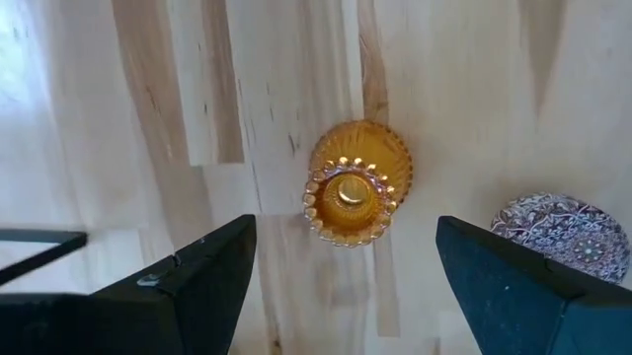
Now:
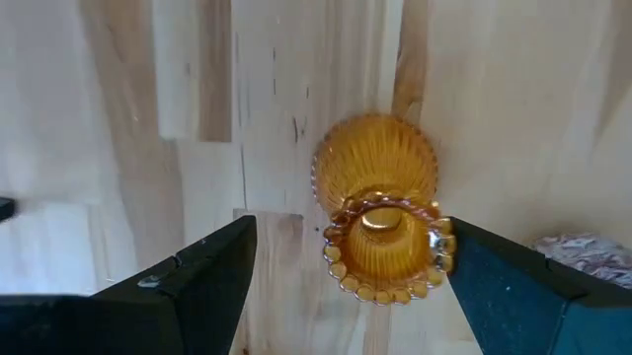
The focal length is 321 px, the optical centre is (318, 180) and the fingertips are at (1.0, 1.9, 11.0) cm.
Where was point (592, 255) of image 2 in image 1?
[541, 205]
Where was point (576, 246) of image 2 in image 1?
[531, 202]
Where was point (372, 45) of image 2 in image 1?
[341, 70]
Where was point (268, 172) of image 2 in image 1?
[275, 181]
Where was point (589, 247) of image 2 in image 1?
[541, 200]
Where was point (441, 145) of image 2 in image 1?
[411, 138]
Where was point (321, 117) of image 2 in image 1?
[311, 131]
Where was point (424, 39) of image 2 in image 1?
[379, 59]
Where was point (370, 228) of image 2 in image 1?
[347, 202]
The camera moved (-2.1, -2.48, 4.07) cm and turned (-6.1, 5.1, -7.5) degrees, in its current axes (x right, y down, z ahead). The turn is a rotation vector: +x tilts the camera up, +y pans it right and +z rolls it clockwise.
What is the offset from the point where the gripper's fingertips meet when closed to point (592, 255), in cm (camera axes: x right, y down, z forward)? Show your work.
Match in image 1: (541, 205)
Lens distortion: small
Without the rotation = (541, 205) rotated by (6.1, -5.1, 7.5) degrees = (497, 196)
Disparity in x = 497 − 592 = -95 px
Pixels from centre = 497 − 318 = 179 px
Depth = (focal length × move right − pixels from centre × move ahead) ÷ disparity = (321 × (-2.1) − 179 × 4.07) ÷ (-95) = (-674.1 − 728.53) ÷ (-95) = -1402.63 ÷ (-95) = 14.8 cm
Right of the camera ≈ 12.9 cm
Down from the camera ≈ 3.5 cm
Offset = (right, down, depth) − fingertips = (12.9, 3.5, 14.8) − (1.0, 1.9, 11.0) = (11.9, 1.6, 3.8) cm
Would the fingertips close on that exact spot? no
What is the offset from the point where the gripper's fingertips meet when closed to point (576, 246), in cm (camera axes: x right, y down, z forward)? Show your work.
Match in image 1: (531, 202)
Lens distortion: small
Without the rotation = (531, 202) rotated by (6.1, -5.1, 7.5) degrees = (489, 192)
Disparity in x = 489 − 576 = -87 px
Pixels from centre = 489 − 318 = 171 px
Depth = (focal length × move right − pixels from centre × move ahead) ÷ disparity = (321 × (-2.1) − 171 × 4.07) ÷ (-87) = (-674.1 − 695.97) ÷ (-87) = -1370.07 ÷ (-87) = 15.7 cm
Right of the camera ≈ 12.8 cm
Down from the camera ≈ 3.3 cm
Offset = (right, down, depth) − fingertips = (12.8, 3.3, 15.7) − (1.0, 1.9, 11.0) = (11.8, 1.4, 4.7) cm
Would the fingertips close on that exact spot? no
